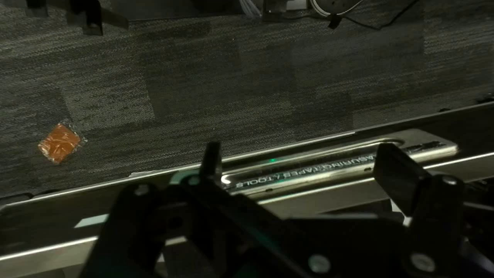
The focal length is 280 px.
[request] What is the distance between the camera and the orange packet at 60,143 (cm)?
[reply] 101.3 centimetres, roughly.
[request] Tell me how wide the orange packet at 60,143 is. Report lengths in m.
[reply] About 0.100 metres across.
